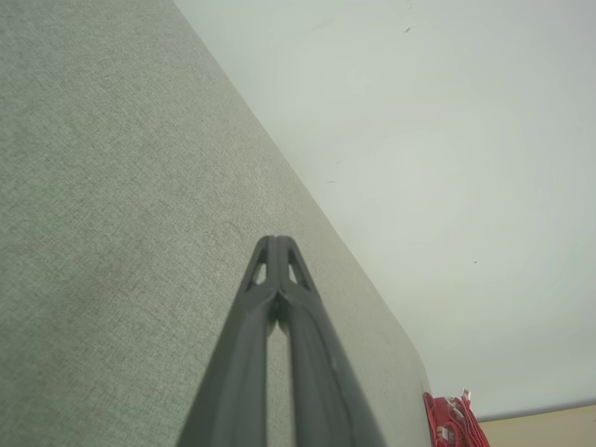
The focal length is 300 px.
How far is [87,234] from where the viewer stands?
0.141 meters

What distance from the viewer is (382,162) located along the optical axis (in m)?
0.646

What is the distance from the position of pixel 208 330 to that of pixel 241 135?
250 millimetres

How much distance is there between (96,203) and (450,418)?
63.0 cm

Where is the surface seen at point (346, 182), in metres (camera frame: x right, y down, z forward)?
(0.106, -0.089, 0.676)

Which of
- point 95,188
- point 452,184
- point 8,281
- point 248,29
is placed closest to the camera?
point 8,281

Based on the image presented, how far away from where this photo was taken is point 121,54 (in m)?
0.221

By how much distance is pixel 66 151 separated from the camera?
14.8 centimetres

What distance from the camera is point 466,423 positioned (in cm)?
50.5

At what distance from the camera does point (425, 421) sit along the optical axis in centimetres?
49.0

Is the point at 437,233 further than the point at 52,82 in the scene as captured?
Yes

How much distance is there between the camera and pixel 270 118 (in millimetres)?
602

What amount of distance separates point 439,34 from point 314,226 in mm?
390

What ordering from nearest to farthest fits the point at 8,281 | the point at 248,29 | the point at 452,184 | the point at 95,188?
the point at 8,281
the point at 95,188
the point at 248,29
the point at 452,184

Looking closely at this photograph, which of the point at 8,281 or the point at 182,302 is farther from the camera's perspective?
the point at 182,302

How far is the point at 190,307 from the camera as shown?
0.585ft

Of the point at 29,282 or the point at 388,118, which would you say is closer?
the point at 29,282

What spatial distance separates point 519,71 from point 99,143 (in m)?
0.653

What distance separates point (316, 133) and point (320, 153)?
4.3 cm

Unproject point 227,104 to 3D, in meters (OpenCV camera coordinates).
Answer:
(-0.087, -0.148, 0.370)

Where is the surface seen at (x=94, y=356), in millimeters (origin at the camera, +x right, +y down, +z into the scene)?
(-93, 61, 124)

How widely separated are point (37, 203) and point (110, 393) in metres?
0.096

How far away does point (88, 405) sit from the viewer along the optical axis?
0.380ft
